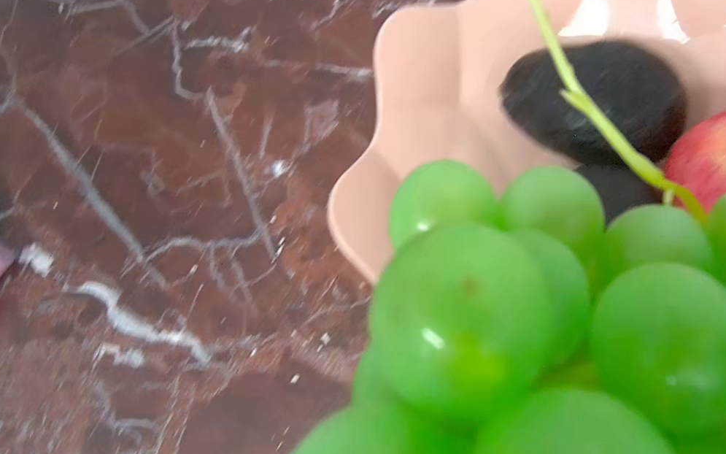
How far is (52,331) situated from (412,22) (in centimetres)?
29.7

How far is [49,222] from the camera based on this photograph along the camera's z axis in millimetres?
395

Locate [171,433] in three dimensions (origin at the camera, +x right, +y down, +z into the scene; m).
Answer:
(-0.103, 0.107, 0.313)

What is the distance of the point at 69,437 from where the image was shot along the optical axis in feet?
1.109

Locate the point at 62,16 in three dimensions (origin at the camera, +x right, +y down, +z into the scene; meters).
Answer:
(-0.251, -0.172, 0.463)

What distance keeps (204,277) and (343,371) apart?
11.0 cm

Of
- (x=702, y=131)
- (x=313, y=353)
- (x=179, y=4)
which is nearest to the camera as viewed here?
(x=702, y=131)

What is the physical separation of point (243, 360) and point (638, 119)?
0.246 meters

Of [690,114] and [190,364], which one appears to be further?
[190,364]

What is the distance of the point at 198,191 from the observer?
356mm

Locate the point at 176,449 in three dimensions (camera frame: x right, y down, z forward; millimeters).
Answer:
(-99, 114, 309)

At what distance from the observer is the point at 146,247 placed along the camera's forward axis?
358 mm

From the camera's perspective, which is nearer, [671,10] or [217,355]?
[671,10]

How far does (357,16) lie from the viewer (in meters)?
0.349

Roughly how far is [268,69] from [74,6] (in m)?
0.215

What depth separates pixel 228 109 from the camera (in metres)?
0.367

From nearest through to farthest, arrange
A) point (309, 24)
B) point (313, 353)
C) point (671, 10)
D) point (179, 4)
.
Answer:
point (671, 10), point (313, 353), point (309, 24), point (179, 4)

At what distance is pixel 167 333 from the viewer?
333mm

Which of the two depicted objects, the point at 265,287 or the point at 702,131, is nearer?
the point at 702,131

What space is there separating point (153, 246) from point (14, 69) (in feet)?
0.757

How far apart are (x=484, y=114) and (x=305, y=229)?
128 mm

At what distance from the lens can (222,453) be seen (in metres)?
0.298

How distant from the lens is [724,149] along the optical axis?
179 millimetres
